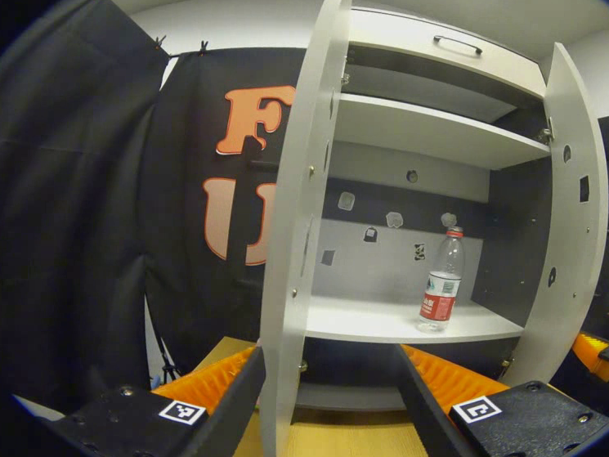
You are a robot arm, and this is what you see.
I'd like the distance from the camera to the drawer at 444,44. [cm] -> 34.1
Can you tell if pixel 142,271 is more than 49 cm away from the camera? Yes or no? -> Yes
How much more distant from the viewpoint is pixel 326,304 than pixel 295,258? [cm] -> 37.4
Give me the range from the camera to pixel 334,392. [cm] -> 42.8
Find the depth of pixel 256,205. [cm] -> 87.2
